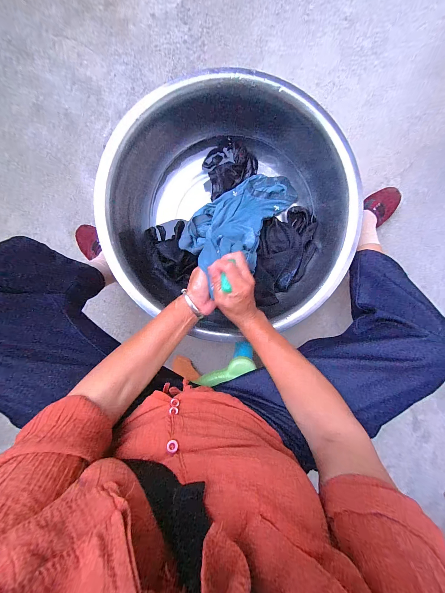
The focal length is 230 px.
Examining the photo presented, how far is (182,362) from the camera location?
2.085 ft

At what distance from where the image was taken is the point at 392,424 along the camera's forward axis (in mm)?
683

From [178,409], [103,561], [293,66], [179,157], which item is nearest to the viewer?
[103,561]

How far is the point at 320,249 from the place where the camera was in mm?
587

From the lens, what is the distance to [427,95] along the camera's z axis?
65.4 centimetres

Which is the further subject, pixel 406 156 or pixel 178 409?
pixel 406 156

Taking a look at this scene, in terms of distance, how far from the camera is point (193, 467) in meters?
0.213

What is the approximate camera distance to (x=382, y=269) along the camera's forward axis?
1.592 feet

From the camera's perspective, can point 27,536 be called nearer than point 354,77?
Yes

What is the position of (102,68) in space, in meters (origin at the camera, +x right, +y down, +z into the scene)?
(-0.344, -0.656, 0.661)

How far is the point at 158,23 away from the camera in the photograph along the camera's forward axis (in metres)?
0.651

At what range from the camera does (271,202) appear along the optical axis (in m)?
0.603

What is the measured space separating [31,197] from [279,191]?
0.729m

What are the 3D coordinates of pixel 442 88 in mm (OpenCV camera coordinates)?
(624, -589, 653)

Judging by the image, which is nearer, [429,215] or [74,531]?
[74,531]

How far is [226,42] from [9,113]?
65.6 cm

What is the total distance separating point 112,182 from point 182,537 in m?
0.561

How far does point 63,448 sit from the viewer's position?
220 millimetres

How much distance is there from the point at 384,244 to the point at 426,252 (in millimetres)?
121

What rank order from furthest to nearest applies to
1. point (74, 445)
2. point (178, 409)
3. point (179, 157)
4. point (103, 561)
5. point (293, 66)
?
point (293, 66) → point (179, 157) → point (178, 409) → point (74, 445) → point (103, 561)

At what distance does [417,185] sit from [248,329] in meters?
0.714

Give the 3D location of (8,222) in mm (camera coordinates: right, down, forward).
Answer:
(-636, -220, 685)

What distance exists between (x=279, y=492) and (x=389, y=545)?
8.7 cm
